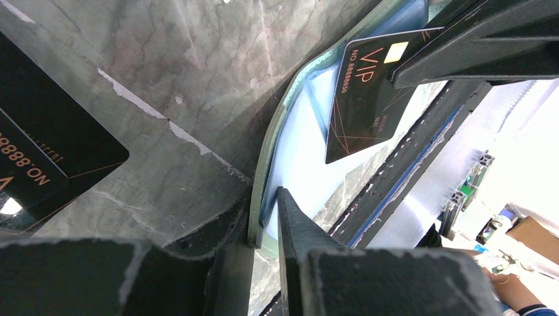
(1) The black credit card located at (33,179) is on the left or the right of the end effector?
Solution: left
